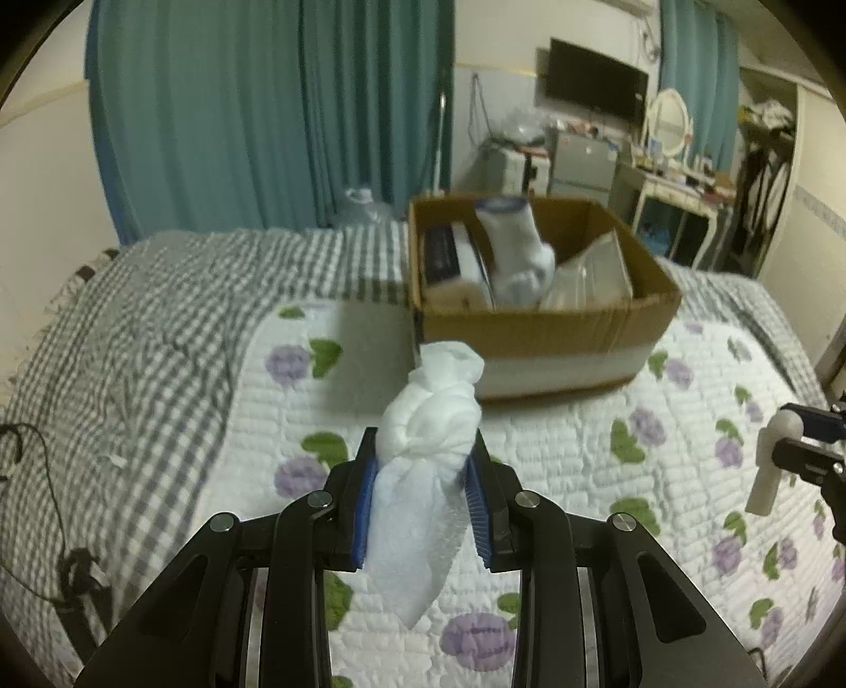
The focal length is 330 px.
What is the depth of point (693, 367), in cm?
29.5
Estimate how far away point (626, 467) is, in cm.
22.1
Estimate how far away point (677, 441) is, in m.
0.23
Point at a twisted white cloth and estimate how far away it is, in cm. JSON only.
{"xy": [429, 424], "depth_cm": 10.0}
